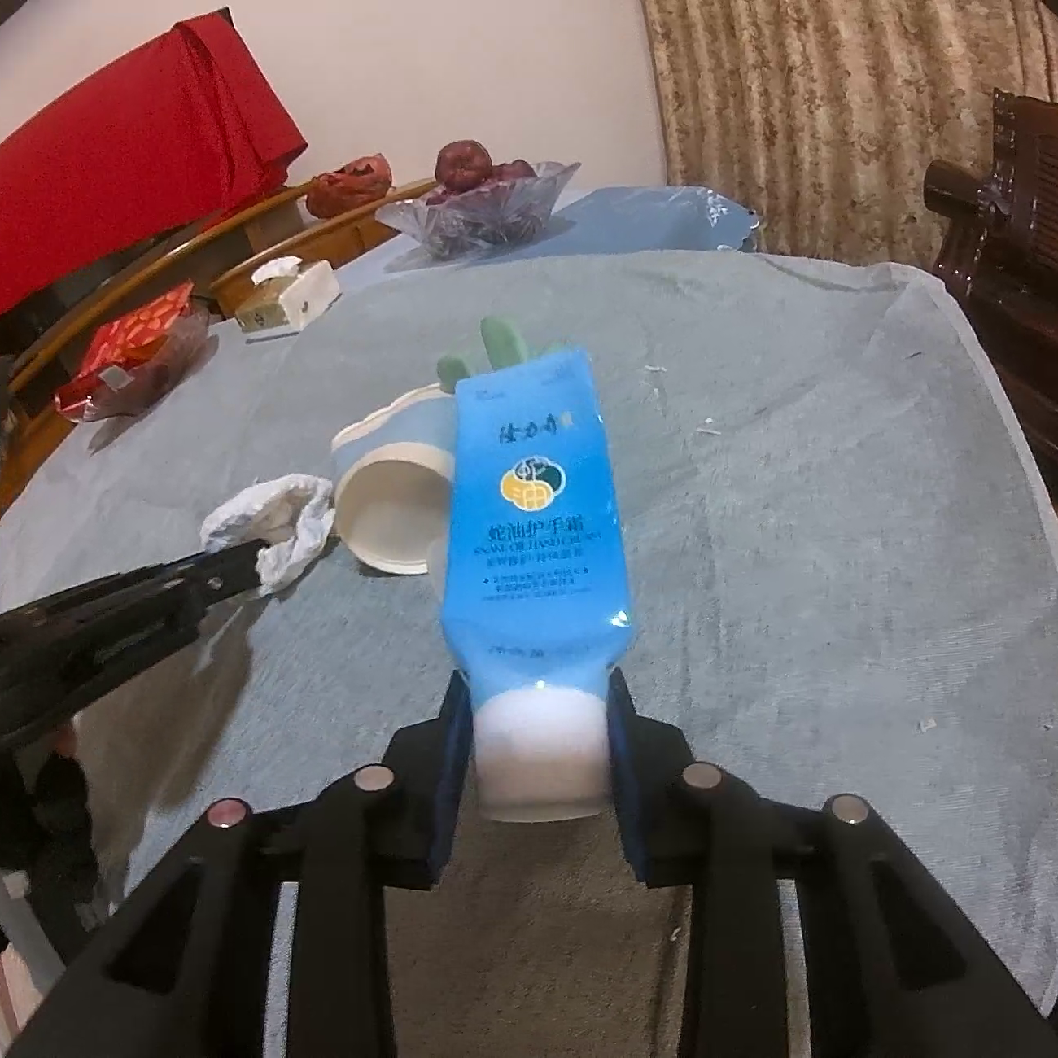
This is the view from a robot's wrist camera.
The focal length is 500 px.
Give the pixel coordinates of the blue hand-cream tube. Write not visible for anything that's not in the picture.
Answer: (531,505)
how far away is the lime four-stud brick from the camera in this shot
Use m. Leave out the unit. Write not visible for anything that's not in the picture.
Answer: not visible
